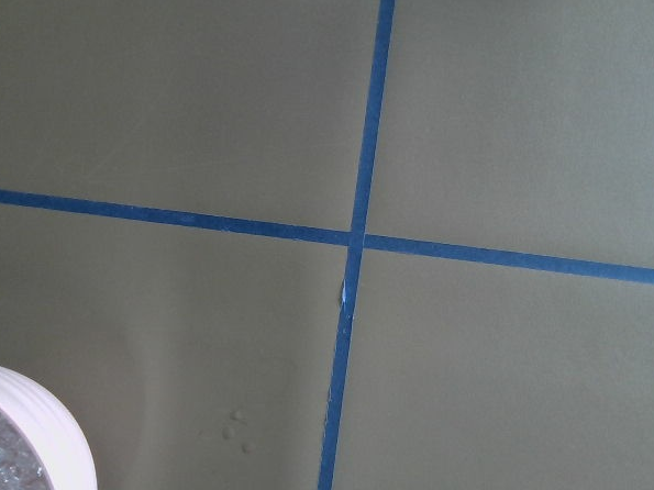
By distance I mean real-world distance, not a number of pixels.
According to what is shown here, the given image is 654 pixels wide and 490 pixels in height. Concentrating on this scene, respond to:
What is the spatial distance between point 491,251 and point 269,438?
8.06 inches

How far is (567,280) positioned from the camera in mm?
345

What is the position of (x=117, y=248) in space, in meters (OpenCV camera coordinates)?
(-0.151, 0.003, 0.369)

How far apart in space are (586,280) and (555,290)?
0.071ft

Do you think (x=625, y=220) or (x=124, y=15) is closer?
(x=625, y=220)

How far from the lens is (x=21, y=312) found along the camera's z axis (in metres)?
0.38

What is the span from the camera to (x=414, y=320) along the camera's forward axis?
0.35m

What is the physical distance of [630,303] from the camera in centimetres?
34.2

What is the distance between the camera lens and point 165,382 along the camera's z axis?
0.37 metres

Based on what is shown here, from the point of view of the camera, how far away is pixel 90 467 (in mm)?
323

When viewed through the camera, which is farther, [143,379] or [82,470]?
[143,379]

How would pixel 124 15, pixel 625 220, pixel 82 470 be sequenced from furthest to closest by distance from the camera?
pixel 124 15 > pixel 625 220 > pixel 82 470

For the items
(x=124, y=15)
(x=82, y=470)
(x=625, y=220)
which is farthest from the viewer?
(x=124, y=15)

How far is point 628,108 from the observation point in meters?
0.34

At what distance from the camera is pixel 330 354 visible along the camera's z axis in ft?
1.18

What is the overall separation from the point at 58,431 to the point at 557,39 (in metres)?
0.40

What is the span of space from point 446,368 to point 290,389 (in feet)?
0.36

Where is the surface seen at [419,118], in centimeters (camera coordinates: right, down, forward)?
(6.4, -8.8, 34.9)

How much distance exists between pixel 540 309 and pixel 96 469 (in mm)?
337

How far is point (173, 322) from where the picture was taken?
14.45 inches

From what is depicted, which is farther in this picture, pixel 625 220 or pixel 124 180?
pixel 124 180

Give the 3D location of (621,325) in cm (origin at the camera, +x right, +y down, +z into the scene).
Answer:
(20.1, 5.5, 34.3)

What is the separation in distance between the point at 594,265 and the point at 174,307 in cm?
29.4
